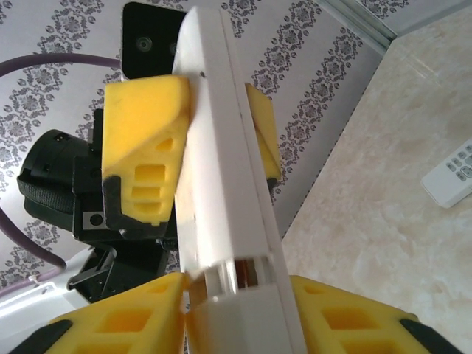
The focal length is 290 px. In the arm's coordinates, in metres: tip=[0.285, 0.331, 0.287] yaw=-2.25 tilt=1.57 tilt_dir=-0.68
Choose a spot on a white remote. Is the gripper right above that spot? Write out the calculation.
White remote: pixel (448, 184)
Spot straight below the gripper: (238, 289)
Offset right in the picture ≈ 0.066 m
Offset up in the picture ≈ 0.240 m
Picture right, in the arm's axes = (cos(yaw), sin(yaw)) = (cos(-2.25), sin(-2.25)) = (-0.628, -0.778)
Picture up, in the arm's axes = (-sin(yaw), cos(yaw)) = (0.778, -0.628)
Move = offset right × picture right + offset up × picture up = 0.066 × (-0.628, -0.778) + 0.240 × (0.778, -0.628) = (0.145, -0.202) m
New position = tip + move = (0.285, 0.331) + (0.145, -0.202) = (0.430, 0.129) m
Length of the move = √(0.145² + (-0.202)²) = 0.249 m
Lined up (within 0.02 m)? 0.249 ≥ 0.02, so no
